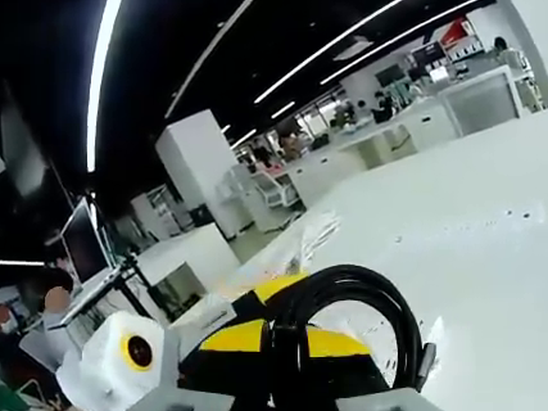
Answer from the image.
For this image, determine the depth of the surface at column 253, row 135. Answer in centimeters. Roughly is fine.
That's 508 centimeters.
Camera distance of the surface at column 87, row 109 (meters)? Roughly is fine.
The camera is 2.46 meters from the surface at column 87, row 109.
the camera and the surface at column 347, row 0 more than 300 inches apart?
no
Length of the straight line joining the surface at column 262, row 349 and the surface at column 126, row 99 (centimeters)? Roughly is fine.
Around 392 centimeters, point to point.
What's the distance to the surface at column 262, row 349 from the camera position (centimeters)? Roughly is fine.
Roughly 9 centimeters.
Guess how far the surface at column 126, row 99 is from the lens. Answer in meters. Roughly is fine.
3.10 meters or so.
